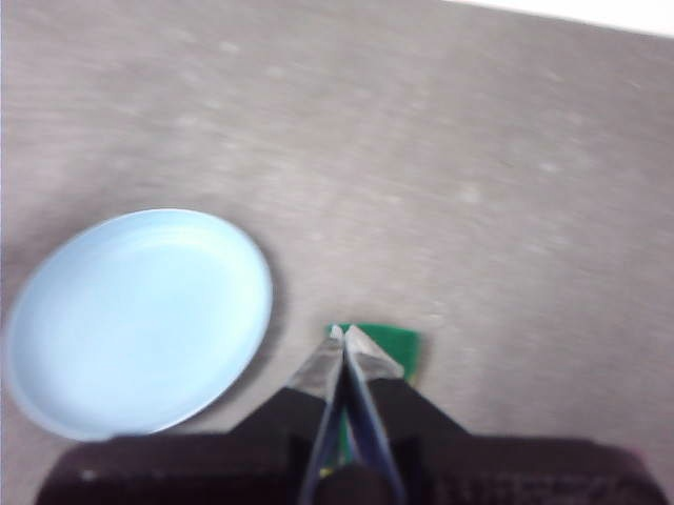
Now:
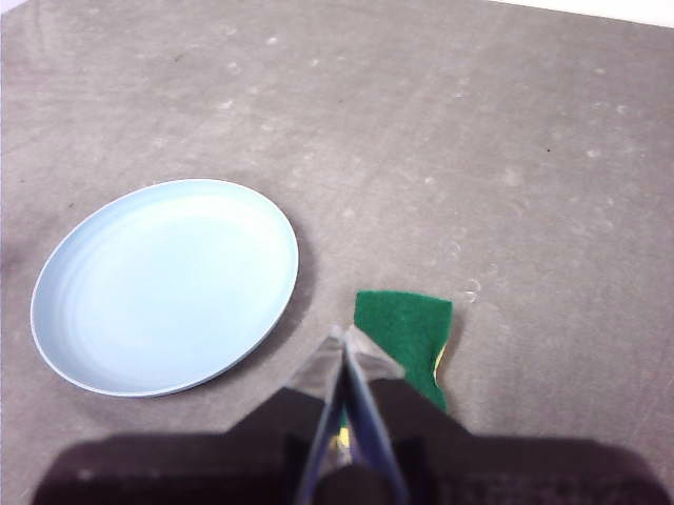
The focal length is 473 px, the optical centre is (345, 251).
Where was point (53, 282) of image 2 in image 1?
[22, 328]
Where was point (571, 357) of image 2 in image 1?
[530, 376]
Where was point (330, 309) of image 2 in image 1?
[303, 339]
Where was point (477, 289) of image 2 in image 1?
[443, 312]
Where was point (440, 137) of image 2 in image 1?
[404, 152]
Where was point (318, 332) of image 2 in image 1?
[292, 363]
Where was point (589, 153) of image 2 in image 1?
[545, 166]
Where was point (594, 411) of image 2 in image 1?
[551, 429]
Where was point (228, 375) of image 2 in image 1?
[206, 412]
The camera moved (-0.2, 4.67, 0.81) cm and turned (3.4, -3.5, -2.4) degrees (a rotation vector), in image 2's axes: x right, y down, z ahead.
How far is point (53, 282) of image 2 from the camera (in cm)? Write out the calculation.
Same point in image 1: (22, 328)
Lens distortion: small
With the camera's turn undone = (22, 328) rotated by (-3.4, 3.5, 2.4) degrees = (56, 341)
Shift in y = 341 − 282 = 59 px
Pixels from centre = 341 − 251 = 90 px
Depth = (focal length × move down − pixels from centre × move ahead) ÷ shift = (473 × 4.67 − 90 × 0.81) ÷ 59 = (2208.91 − 72.9) ÷ 59 = 2136.01 ÷ 59 = 36.2 cm
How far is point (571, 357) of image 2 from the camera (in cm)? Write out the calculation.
Same point in image 1: (530, 376)
Lens distortion: small
With the camera's turn undone = (530, 376) rotated by (-3.4, 3.5, 2.4) degrees = (562, 419)
Shift in y = 419 − 357 = 62 px
Pixels from centre = 419 − 251 = 168 px
Depth = (focal length × move down − pixels from centre × move ahead) ÷ shift = (473 × 4.67 − 168 × 0.81) ÷ 62 = (2208.91 − 136.08) ÷ 62 = 2072.83 ÷ 62 = 33.4 cm
